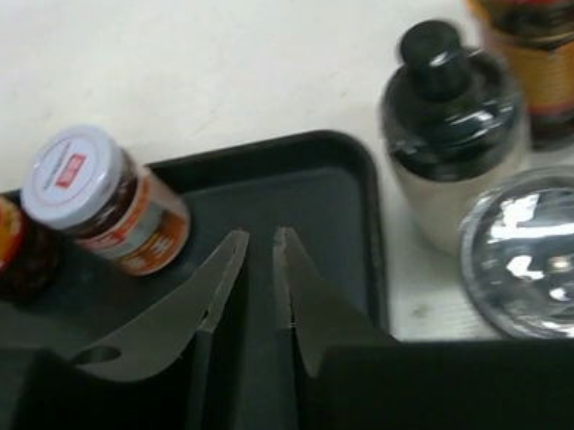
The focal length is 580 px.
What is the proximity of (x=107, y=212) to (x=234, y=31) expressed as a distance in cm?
21.3

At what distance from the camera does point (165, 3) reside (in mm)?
512

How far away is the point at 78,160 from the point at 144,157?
0.383 feet

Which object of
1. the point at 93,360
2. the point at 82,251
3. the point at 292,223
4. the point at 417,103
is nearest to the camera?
the point at 93,360

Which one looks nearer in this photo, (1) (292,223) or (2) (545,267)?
(2) (545,267)

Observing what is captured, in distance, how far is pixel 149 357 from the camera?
72mm

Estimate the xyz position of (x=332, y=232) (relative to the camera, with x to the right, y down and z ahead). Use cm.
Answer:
(2.8, 1.0, 35.5)

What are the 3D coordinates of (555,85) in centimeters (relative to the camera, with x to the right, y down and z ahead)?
(12.9, -6.2, 27.3)

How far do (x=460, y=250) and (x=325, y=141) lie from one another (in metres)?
0.182

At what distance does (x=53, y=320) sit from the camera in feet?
1.324

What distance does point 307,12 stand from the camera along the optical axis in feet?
1.453

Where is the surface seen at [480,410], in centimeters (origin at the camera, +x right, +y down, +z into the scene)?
(1.1, 1.1, 3.2)

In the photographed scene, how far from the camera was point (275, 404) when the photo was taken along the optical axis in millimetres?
324

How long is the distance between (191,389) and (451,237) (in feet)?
0.798

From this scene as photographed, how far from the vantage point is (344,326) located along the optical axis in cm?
8.5

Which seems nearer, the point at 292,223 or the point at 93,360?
the point at 93,360

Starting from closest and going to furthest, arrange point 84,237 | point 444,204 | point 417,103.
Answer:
point 417,103
point 444,204
point 84,237

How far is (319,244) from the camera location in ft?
1.163

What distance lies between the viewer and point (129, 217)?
0.335 metres

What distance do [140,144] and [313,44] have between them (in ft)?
0.505

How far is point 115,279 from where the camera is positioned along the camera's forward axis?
0.399 m

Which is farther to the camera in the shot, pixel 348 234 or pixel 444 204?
pixel 348 234

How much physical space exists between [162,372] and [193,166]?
33.8 cm
